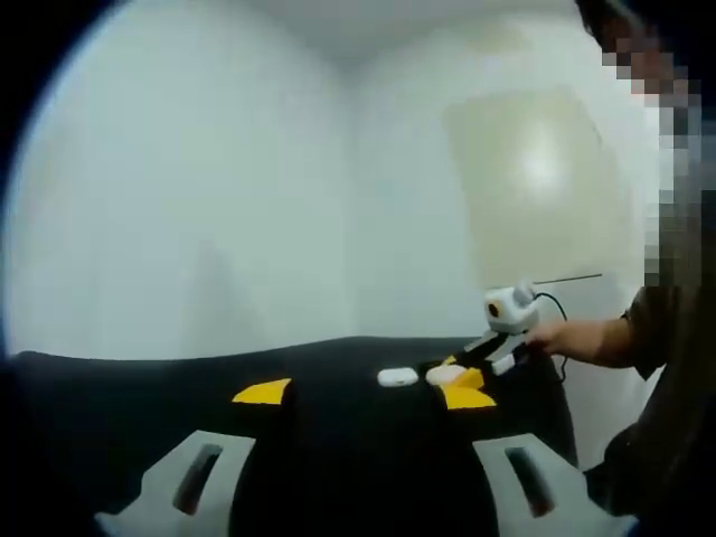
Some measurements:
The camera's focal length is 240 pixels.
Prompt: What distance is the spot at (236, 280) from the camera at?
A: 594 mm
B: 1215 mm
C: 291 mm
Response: A

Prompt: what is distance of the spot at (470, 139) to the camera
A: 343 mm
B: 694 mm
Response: B

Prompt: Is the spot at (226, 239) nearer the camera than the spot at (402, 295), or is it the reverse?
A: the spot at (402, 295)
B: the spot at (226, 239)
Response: B

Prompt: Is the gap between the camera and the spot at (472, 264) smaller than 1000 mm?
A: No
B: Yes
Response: B

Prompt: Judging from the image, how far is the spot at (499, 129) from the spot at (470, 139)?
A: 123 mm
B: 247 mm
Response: A

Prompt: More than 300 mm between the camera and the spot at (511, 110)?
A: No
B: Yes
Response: B

